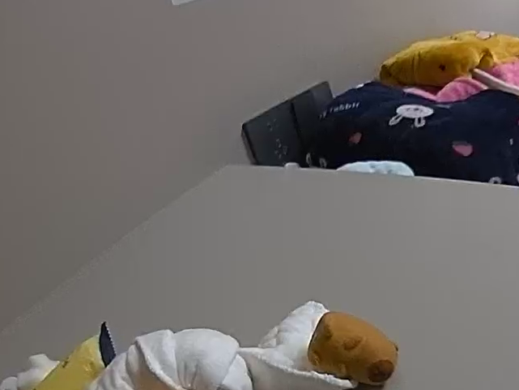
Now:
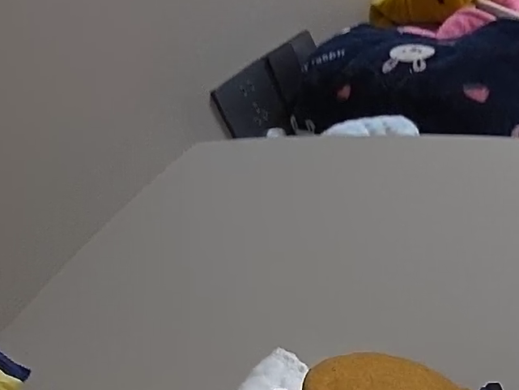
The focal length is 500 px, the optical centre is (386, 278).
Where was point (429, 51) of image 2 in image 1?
[429, 111]
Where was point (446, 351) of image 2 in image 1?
[424, 312]
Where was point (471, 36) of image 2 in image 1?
[464, 102]
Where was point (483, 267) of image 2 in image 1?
[454, 264]
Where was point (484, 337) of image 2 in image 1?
[450, 304]
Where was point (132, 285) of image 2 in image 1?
[176, 266]
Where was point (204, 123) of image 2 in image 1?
[235, 152]
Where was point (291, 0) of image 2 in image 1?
[316, 53]
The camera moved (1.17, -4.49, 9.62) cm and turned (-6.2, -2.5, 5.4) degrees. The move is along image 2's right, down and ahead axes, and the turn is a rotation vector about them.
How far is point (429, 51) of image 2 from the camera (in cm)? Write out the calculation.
Same point in image 1: (429, 111)
Lens distortion: too large to triangulate
Depth by eye ≈ 45.1 cm
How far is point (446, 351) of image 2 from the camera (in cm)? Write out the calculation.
Same point in image 1: (424, 312)
Lens distortion: small
Without the rotation = (424, 312) rotated by (6.2, 2.5, -5.4) degrees = (446, 253)
Shift in y = 253 − 351 = -98 px
Pixels from centre = 253 − 278 = -25 px
Depth = (focal length × move down − pixels from centre × move ahead) / shift = (500 × (-4.49) − (-25) × 9.62) / (-98) = (-2245 − (-240.5)) / (-98) = -2004.5 / (-98) = 20.5 cm
